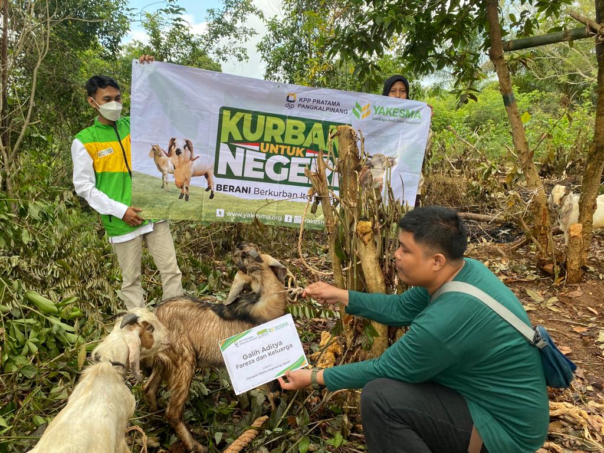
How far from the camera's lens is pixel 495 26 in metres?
4.65

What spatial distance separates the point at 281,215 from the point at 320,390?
1.81 meters

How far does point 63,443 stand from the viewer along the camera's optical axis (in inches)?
71.7

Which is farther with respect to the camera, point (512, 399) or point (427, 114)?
point (427, 114)

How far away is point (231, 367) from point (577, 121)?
44.9ft

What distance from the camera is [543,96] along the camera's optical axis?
18.5 m

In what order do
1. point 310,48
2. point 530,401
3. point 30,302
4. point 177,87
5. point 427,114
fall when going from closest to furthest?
point 530,401
point 30,302
point 177,87
point 427,114
point 310,48

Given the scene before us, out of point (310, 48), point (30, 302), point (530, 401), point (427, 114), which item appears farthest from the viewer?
point (310, 48)

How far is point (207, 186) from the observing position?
3.94 m

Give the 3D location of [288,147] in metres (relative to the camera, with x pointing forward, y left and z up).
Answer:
(4.14, 0.14, 0.80)

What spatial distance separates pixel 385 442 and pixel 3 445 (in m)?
2.14

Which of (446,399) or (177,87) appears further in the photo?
(177,87)

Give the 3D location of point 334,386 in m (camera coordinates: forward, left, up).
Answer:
(2.14, -0.17, -0.83)

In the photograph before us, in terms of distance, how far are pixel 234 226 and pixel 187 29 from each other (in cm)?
676

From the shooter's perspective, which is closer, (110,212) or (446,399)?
(446,399)

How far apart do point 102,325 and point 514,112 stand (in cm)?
481

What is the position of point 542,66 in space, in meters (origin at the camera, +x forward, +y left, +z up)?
(19.91, -11.70, 7.75)

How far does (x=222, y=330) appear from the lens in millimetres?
2904

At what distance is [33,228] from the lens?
3.53m

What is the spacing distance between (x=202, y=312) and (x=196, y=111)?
1.94 metres

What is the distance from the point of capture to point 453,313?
6.23ft

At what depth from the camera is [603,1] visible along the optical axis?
181 inches

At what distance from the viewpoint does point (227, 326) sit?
292 centimetres
